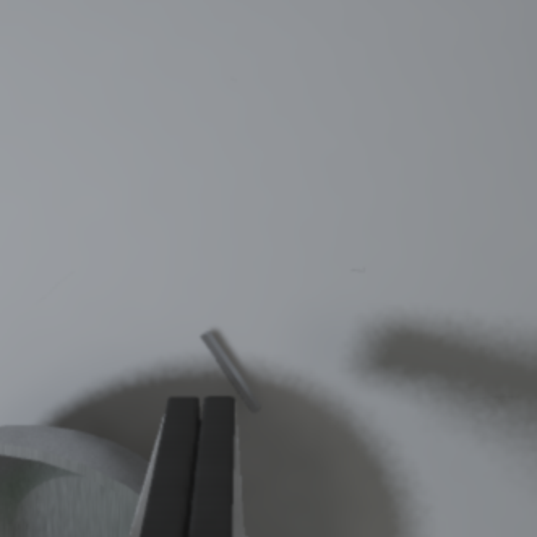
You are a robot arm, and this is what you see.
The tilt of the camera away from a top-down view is 11°.
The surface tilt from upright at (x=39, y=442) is 12°.
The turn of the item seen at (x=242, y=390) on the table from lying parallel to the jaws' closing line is 57°.
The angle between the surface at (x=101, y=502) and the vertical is 90°.
